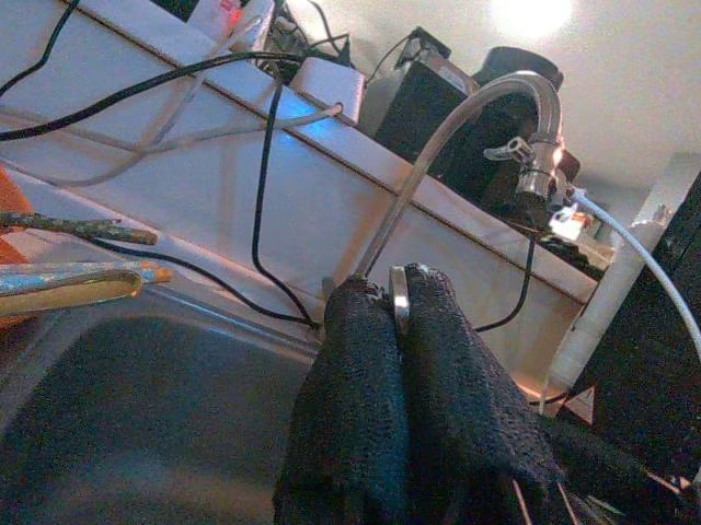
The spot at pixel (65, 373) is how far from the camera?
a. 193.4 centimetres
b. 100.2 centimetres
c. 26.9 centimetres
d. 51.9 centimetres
c
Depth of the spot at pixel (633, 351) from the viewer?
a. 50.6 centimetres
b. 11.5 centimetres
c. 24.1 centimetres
a
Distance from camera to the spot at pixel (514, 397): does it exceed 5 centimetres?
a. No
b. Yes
b
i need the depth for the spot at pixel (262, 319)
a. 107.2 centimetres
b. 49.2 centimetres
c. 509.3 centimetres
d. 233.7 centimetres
b
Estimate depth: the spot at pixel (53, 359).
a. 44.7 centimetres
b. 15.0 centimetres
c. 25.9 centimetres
c
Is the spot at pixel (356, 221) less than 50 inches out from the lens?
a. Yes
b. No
a
